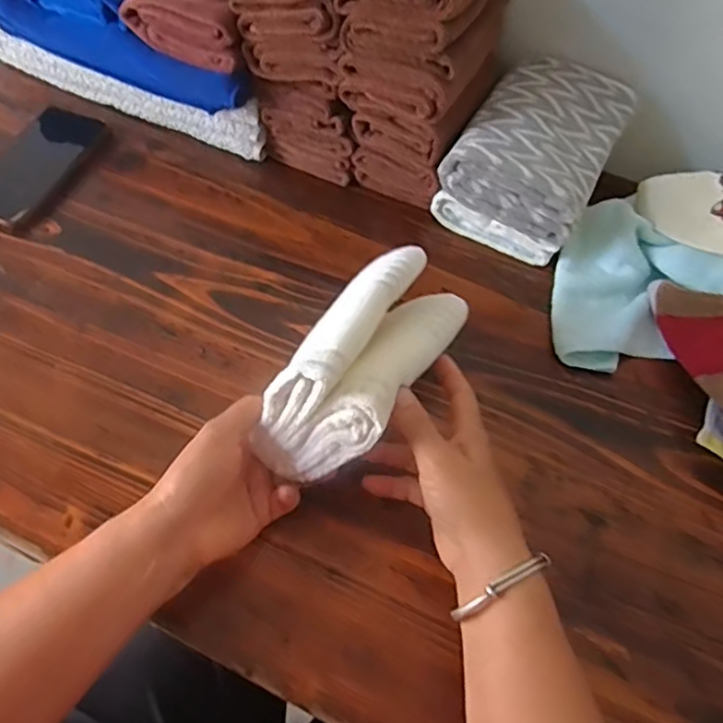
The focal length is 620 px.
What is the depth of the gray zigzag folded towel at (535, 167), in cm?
58.2
